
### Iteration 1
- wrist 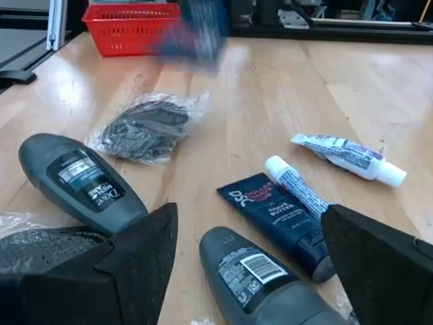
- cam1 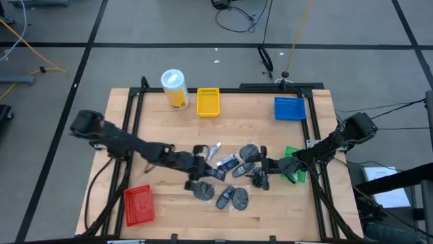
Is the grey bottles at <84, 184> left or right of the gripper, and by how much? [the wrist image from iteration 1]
10.0 centimetres to the left

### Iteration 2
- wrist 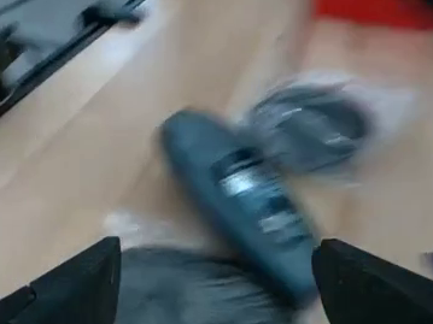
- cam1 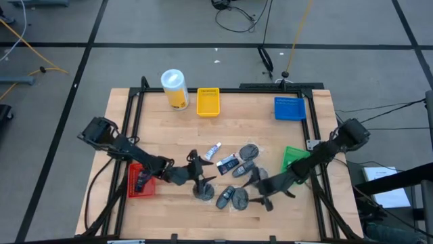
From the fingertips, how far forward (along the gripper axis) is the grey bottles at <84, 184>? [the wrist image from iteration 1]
7.9 centimetres
